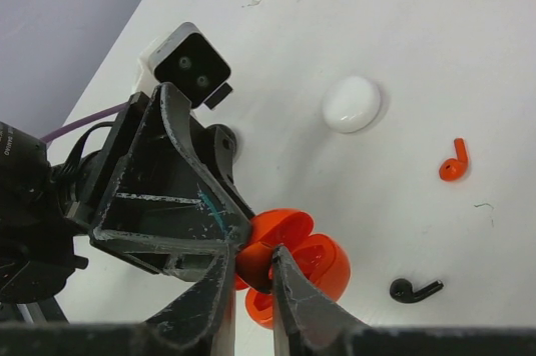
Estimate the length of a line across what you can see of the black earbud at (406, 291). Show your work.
Actual size ≈ 2.8 cm
Endpoints: (390, 291), (436, 292)
Size in pixels = √((436 − 390)² + (292 − 291)²) = 46 px
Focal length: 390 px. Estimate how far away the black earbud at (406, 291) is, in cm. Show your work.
Depth = focal length × actual size / size in pixels = 390 × 2.8 / 46 = 23.7 cm
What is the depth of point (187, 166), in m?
0.198
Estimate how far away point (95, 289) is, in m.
0.438
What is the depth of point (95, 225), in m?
0.191
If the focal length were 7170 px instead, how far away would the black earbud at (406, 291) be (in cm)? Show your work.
Depth = focal length × actual size / size in pixels = 7170 × 2.8 / 46 = 436.4 cm
